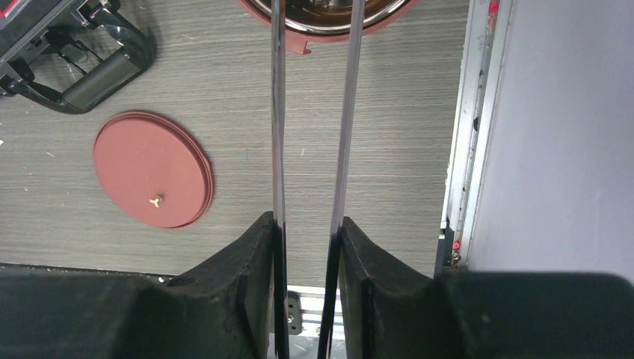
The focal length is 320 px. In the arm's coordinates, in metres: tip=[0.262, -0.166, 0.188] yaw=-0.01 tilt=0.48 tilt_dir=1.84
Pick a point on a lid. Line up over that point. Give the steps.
Lid: pixel (152, 166)
Where the gripper would land: (335, 127)
Error right in the picture: about -0.199 m
Error up in the picture: about -0.048 m
Picture right, in the arm's axes = (cos(yaw), sin(yaw)) = (cos(-0.01), sin(-0.01)) = (1.000, -0.010)
Picture up, in the arm's axes = (-sin(yaw), cos(yaw)) = (0.010, 1.000)
Move = error right * picture right + error up * picture up = -0.199 * (1.000, -0.010) + (-0.048) * (0.010, 1.000) = (-0.199, -0.046) m
Target = tip + move = (0.262, -0.166) + (-0.199, -0.046) = (0.063, -0.212) m
Length of the move = sqrt((-0.199)^2 + (-0.046)^2) = 0.204 m
Lined up before moving (within 0.02 m)? 0.204 >= 0.02, so no
